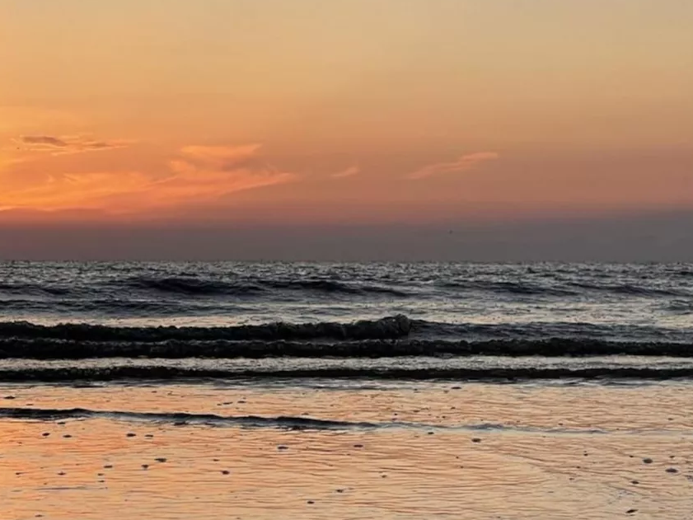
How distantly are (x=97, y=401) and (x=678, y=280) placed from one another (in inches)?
1052

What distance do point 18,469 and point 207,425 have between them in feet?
5.53

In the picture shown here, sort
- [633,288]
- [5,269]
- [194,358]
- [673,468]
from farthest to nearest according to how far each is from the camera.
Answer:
[5,269] → [633,288] → [194,358] → [673,468]

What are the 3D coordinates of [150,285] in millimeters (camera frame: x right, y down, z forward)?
(-4036, 526, 25435)

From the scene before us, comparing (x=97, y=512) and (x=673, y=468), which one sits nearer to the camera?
(x=97, y=512)

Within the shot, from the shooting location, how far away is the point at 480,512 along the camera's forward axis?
4.74 meters

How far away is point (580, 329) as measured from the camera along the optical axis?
1558 cm

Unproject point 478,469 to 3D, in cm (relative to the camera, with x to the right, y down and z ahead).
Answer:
(60, 96, 570)

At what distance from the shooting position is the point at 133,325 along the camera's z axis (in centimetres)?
1558

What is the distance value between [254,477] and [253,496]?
0.41 metres

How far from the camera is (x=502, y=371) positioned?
10.5m

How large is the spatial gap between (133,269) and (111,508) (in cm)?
4207

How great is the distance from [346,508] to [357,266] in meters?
50.1

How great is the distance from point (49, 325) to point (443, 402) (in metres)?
8.26

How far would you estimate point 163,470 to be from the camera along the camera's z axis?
18.4ft

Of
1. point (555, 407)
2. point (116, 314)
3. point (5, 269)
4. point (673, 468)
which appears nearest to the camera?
point (673, 468)

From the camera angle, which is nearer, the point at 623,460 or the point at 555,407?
the point at 623,460

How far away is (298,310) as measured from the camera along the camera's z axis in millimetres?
21191

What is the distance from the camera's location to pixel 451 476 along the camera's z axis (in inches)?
216

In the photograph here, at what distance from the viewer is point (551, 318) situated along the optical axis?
19.3 metres

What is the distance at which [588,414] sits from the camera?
7.84 meters

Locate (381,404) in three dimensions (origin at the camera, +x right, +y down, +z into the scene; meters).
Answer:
(0.24, 0.97, 8.39)

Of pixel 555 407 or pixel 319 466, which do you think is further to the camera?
pixel 555 407
